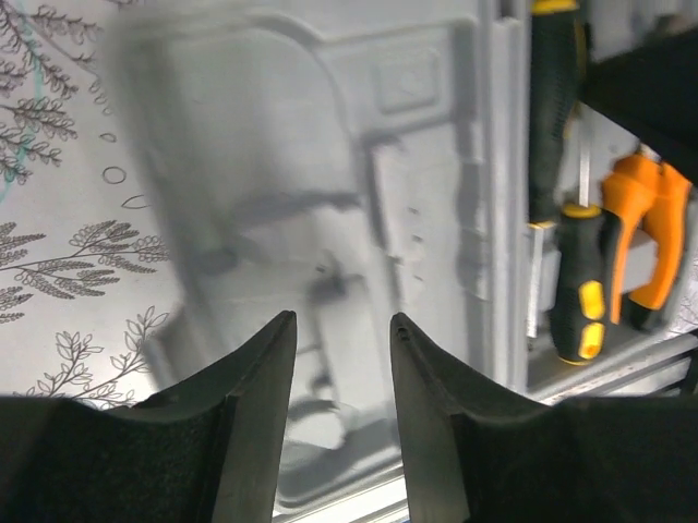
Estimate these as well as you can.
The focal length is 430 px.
If I'm looking through this camera, how far away is the tool case at (328,147)?
6.1 in
Check: the screwdriver at (578,313) lies to the left of the end effector? Reply YES or NO.
NO
does the orange-handled pliers at (646,191) fall within 10 in of gripper tips
Reply YES or NO.
YES
Tell me whether the jaws would still fall short of the screwdriver at (578,313) once pushed 0.5 in along their axis. Reply YES or NO.
YES
Can you confirm the jaws are lined up with the tool case at (328,147) to within 0.63 in? Reply YES or NO.
NO
